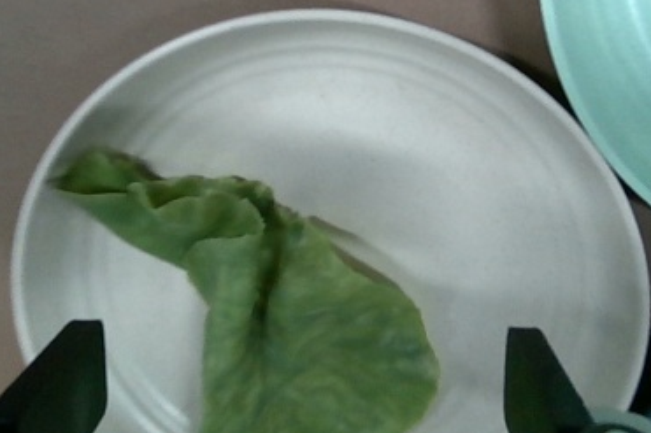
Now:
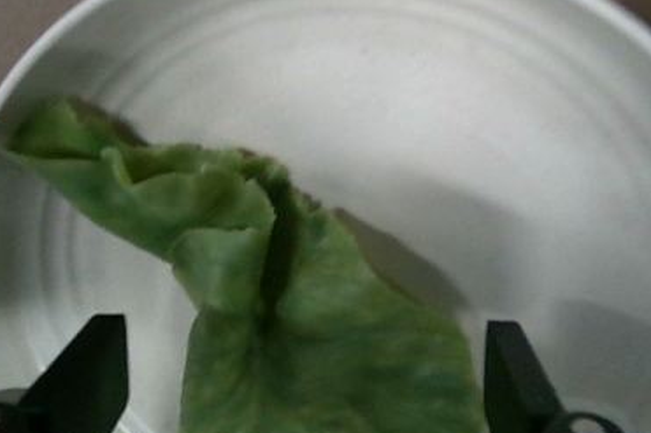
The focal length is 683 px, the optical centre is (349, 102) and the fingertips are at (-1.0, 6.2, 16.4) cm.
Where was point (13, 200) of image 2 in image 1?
[62, 228]
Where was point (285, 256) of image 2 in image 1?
[274, 255]
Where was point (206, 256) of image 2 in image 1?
[213, 259]
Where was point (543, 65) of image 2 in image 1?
[455, 98]
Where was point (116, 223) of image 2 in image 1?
[142, 239]
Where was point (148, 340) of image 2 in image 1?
[168, 332]
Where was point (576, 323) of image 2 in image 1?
[498, 288]
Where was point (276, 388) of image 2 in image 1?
[274, 361]
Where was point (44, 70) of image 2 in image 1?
[84, 128]
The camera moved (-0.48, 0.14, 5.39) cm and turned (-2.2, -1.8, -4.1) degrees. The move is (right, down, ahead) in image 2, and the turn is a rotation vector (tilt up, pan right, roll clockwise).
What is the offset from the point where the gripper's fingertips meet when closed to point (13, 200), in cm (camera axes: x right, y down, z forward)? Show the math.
In image 1: (62, 228)
Lens distortion: small
With the camera's turn undone = (62, 228) rotated by (2.2, 1.8, 4.1) degrees = (81, 180)
Shift in x = 81 − 13 = 68 px
Pixels from centre = 81 − 349 = -268 px
Depth = (focal length × move right − pixels from centre × move ahead) / shift = (683 × (-0.48) − (-268) × 5.39) / 68 = (-327.84 − (-1444.52)) / 68 = 1116.68 / 68 = 16.4 cm
Right of the camera = (x − centre x) × depth / focal length = (13 − 349) × 16.4 / 683 = -8.1 cm
Down from the camera = (y − centre y) × depth / focal length = (200 − 102) × 16.4 / 683 = 2.4 cm
From the fingertips = (right, down, depth) − fingertips = (-8.1, 2.4, 16.4) − (-1.0, 6.2, 16.4) = (-7.1, -3.8, 0.0) cm
Would closing now pinch that exact spot? no
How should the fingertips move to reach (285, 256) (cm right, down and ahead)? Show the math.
In image 1: (274, 255)
Lens distortion: small
With the camera's turn undone = (274, 255) rotated by (2.2, 1.8, 4.1) degrees = (286, 222)
Shift in y = 222 − 256 = -34 px
Pixels from centre = 222 − 102 = 120 px
Depth = (focal length × move down − pixels from centre × move ahead) / shift = (683 × 0.14 − 120 × 5.39) / (-34) = (95.62 − 646.8) / (-34) = -551.18 / (-34) = 16.2 cm
Right of the camera = (x − centre x) × depth / focal length = (285 − 349) × 16.2 / 683 = -1.5 cm
Down from the camera = (y − centre y) × depth / focal length = (256 − 102) × 16.2 / 683 = 3.7 cm
From the fingertips = (right, down, depth) − fingertips = (-1.5, 3.7, 16.2) − (-1.0, 6.2, 16.4) = (-0.5, -2.5, -0.2) cm
Would closing now pinch that exact spot? no
